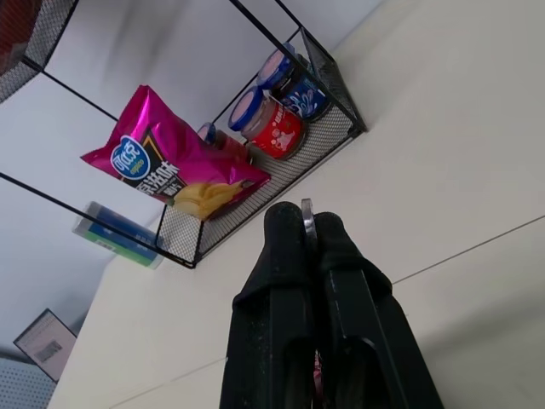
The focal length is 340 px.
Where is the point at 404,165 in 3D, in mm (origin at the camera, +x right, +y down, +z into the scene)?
(105, -31, 264)

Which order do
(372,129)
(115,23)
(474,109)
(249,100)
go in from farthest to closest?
(115,23) → (249,100) → (372,129) → (474,109)

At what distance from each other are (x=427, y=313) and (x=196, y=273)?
12.51 inches

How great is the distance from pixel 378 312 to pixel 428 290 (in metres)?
0.152

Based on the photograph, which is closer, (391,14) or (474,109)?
(474,109)

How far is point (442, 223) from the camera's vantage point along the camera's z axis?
0.696 feet

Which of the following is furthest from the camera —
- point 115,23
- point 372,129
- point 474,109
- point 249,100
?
point 115,23

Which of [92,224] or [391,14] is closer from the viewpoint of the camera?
[391,14]

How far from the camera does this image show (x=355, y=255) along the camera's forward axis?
0.074 metres

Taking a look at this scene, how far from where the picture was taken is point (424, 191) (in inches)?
9.29

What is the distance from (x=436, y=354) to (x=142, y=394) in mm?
349

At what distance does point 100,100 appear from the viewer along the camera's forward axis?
53.3 centimetres

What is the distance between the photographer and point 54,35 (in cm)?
40.6

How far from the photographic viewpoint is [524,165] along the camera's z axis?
0.192 metres

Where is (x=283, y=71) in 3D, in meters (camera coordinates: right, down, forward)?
(0.015, -0.143, 0.359)

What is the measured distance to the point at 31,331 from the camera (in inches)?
40.01

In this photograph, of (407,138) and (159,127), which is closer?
(407,138)

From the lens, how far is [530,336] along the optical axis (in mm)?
151

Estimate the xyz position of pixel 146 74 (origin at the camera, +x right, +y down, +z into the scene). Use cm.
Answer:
(-18.7, -19.7, 50.3)

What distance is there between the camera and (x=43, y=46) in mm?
410

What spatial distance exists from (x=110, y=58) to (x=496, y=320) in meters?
0.544

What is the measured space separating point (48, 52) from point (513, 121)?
509 millimetres

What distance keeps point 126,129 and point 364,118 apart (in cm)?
24.9
